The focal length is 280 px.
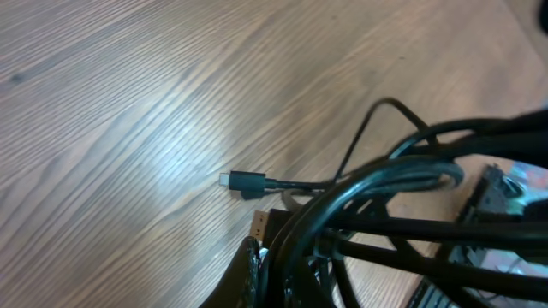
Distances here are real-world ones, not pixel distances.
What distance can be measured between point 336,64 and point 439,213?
32.6cm

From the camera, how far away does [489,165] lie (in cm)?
57.6

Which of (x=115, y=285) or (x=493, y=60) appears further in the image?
(x=493, y=60)

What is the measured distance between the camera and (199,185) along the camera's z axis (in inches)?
13.71

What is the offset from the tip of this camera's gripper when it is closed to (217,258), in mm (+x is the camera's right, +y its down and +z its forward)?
(-70, 96, 249)

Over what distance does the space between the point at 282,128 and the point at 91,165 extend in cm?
24.1

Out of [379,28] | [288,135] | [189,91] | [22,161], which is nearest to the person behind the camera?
[22,161]

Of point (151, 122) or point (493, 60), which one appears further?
point (493, 60)

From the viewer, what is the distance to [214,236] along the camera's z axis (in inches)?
13.65

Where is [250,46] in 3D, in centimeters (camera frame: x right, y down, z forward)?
(-3.6, -15.7, 40.5)

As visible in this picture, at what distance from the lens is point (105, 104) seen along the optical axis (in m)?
0.321

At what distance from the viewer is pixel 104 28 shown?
33.3 centimetres

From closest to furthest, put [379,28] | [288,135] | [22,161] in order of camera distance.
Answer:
[22,161]
[288,135]
[379,28]

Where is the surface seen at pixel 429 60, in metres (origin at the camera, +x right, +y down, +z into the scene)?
(0.310, -0.189, 0.554)

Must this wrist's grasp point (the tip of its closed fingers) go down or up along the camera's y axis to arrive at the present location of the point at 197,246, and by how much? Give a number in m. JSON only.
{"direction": "down", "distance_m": 0.079}

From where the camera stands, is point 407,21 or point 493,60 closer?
point 407,21

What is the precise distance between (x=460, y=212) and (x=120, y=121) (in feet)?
1.929

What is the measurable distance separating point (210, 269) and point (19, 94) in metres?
0.283

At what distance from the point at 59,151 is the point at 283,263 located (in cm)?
32.4

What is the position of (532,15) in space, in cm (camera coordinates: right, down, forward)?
(64.1, -34.5, 69.0)

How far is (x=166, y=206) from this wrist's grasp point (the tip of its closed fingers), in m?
0.269

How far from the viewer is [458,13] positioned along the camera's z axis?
0.615 meters

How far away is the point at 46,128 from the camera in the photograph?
29.6 cm

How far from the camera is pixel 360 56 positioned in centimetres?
48.5

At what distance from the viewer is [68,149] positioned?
301mm

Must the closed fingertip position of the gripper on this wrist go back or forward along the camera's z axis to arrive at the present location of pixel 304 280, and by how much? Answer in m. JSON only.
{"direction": "back", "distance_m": 0.030}

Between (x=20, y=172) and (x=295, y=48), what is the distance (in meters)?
0.379
